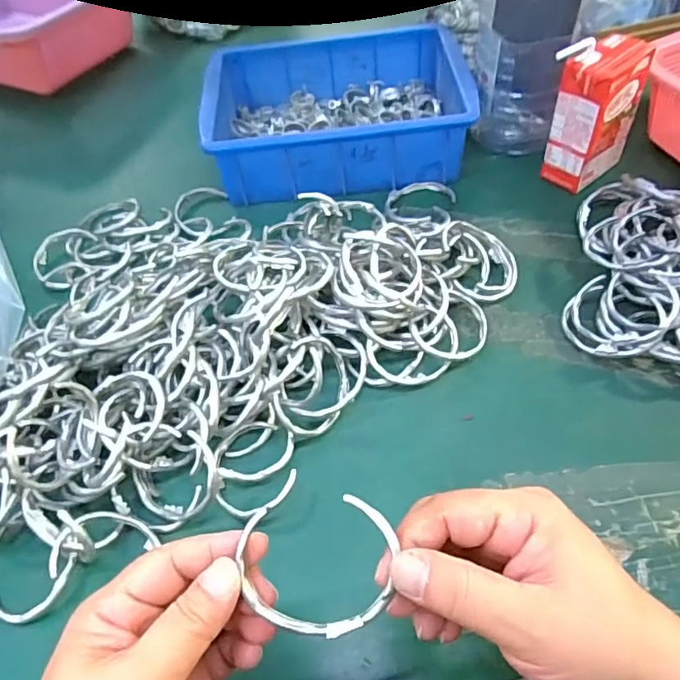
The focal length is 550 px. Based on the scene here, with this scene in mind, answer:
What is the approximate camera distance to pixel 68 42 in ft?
2.095

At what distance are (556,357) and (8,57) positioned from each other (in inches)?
26.24

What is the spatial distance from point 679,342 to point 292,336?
0.262m

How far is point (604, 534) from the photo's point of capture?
0.320m

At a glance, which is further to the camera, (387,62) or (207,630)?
(387,62)

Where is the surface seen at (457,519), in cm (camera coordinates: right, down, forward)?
(4.7, 7.1, 21.9)

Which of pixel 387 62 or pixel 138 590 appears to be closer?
pixel 138 590

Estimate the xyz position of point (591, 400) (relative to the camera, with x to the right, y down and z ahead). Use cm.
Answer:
(17.1, 4.1, 37.4)

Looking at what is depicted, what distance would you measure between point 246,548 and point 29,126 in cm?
62.0

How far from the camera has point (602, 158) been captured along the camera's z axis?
49.1cm

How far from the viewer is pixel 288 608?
1.035 ft

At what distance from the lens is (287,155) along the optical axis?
48.6 cm

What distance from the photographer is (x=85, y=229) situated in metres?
0.517

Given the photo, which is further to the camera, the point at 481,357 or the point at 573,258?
the point at 573,258

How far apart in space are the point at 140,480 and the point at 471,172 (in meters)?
0.403

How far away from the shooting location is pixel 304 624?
22.4 cm

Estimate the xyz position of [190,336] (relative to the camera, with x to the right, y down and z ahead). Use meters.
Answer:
(-0.097, -0.002, 0.360)

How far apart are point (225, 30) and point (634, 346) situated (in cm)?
64.3

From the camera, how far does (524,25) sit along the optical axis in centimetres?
48.8

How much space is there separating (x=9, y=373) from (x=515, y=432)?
344 millimetres

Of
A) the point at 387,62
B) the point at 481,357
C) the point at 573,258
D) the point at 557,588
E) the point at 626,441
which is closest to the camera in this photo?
the point at 557,588

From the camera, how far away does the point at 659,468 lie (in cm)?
34.3

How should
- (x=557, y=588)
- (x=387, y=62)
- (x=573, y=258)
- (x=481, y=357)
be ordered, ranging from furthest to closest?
1. (x=387, y=62)
2. (x=573, y=258)
3. (x=481, y=357)
4. (x=557, y=588)
